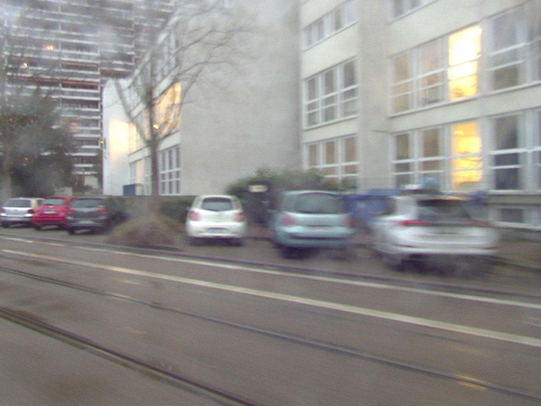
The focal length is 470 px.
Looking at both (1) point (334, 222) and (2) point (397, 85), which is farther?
(2) point (397, 85)

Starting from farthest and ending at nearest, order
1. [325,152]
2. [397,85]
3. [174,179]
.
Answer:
[174,179], [325,152], [397,85]

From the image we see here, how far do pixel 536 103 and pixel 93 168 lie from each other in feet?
181

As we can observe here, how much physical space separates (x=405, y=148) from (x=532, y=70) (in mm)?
7648

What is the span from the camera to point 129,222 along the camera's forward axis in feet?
50.0

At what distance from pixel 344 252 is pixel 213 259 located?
303 centimetres

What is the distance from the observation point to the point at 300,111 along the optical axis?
27.5 metres

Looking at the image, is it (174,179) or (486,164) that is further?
(174,179)

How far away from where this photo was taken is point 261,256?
11429mm

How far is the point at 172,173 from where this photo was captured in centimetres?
2777

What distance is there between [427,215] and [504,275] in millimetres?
1698

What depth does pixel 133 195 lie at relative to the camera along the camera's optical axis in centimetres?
3094

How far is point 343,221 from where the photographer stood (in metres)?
10.5

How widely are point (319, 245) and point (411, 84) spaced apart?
53.4 feet

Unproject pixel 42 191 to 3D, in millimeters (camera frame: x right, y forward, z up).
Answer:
(-15988, 31772, 804)

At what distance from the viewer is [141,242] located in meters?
13.2

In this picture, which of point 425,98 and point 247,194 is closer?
point 247,194

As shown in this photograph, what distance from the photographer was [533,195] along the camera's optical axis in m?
16.7

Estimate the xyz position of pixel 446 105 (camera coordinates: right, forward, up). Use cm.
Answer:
(743, 2009, 402)

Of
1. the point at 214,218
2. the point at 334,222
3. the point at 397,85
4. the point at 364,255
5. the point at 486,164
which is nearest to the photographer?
the point at 334,222

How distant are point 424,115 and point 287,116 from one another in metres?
9.79

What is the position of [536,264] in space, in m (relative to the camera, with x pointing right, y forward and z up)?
(4.98, 9.11, -1.12)

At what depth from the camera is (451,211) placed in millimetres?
8338
